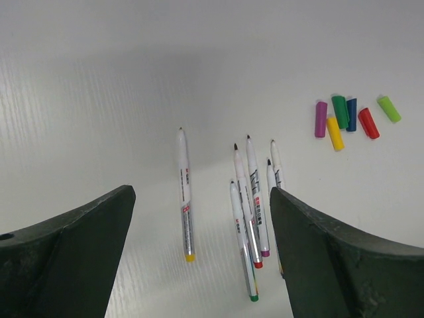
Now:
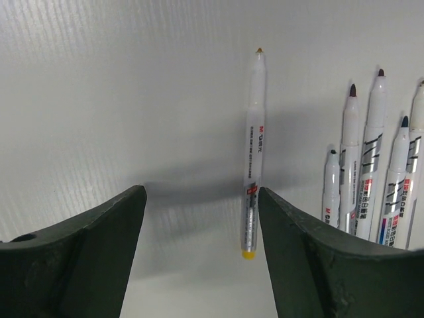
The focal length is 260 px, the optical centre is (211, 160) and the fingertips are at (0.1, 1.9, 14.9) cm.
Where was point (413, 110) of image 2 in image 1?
[272, 156]
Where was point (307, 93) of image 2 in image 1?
[211, 150]
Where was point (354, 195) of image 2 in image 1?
[250, 208]
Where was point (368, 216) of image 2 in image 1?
[263, 222]
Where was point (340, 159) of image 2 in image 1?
[238, 187]
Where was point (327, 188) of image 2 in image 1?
[234, 206]
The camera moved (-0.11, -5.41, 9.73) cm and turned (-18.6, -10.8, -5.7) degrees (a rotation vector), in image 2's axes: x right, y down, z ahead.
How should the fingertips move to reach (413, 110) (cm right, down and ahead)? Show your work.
Match in image 1: (272, 156)
Lens distortion: small
Without the rotation = (272, 156) rotated by (18.6, 10.8, 5.7) degrees = (337, 74)
Disparity in x = 337 - 413 = -76 px
Pixels from centre = 337 - 211 = 126 px
Depth = (focal length * move right - pixels from centre * move ahead) / disparity = (260 * (-0.11) - 126 * 9.73) / (-76) = (-28.6 - 1225.98) / (-76) = -1254.58 / (-76) = 16.5 cm
Right of the camera ~ 13.0 cm
Down from the camera ~ -3.2 cm
Offset = (right, down, depth) - fingertips = (13.0, -3.2, 16.5) - (0.1, 1.9, 14.9) = (12.9, -5.1, 1.6) cm
Between the fingers? no
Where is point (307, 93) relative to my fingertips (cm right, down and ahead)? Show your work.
Match in image 1: (211, 150)
Lens distortion: small
Without the rotation = (211, 150) rotated by (18.6, 10.8, 5.7) degrees = (268, 63)
Disparity in x = 268 - 307 = -39 px
Pixels from centre = 268 - 211 = 57 px
Depth = (focal length * move right - pixels from centre * move ahead) / disparity = (260 * (-0.11) - 57 * 9.73) / (-39) = (-28.6 - 554.61) / (-39) = -583.21 / (-39) = 15.0 cm
Right of the camera = (x - centre x) * depth / focal length = (307 - 211) * 15.0 / 260 = 5.5 cm
Down from the camera = (y - centre y) * depth / focal length = (93 - 160) * 15.0 / 260 = -3.9 cm
Offset = (right, down, depth) - fingertips = (5.5, -3.9, 15.0) - (0.1, 1.9, 14.9) = (5.4, -5.8, 0.1) cm
Between the fingers? no
